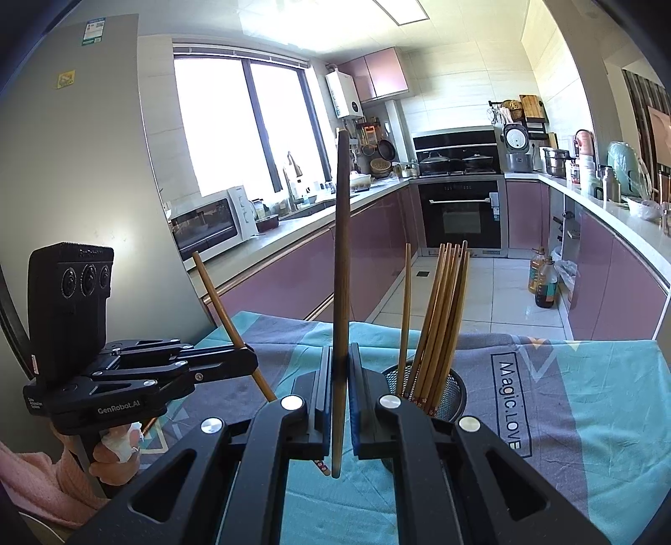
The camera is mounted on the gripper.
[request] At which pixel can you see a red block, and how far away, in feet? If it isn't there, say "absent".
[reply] absent
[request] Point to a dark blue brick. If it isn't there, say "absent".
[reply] absent
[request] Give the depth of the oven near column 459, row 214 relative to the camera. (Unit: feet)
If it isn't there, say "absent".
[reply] 6.8 feet or so.
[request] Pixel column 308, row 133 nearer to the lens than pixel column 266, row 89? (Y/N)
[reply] N.
